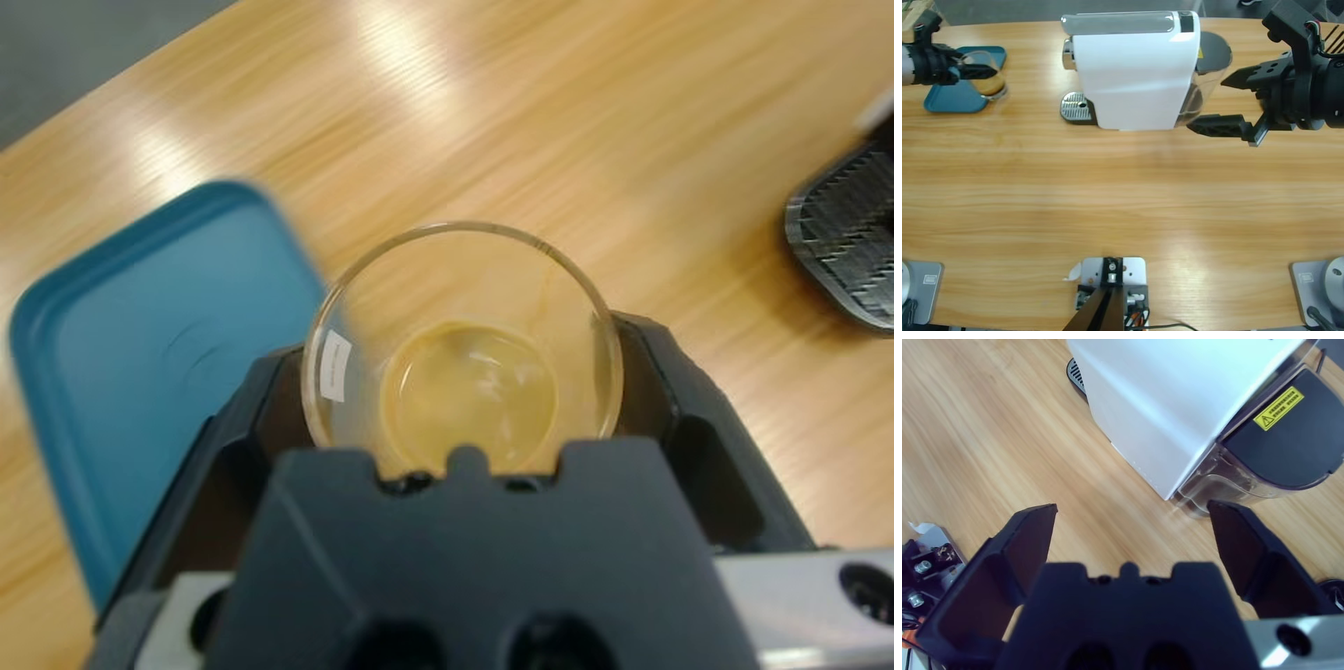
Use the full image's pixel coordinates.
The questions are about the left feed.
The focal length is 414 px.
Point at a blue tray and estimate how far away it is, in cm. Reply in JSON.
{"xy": [133, 379], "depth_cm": 22.4}
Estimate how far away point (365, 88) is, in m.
0.25
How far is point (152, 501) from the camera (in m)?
0.21
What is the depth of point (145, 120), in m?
0.26
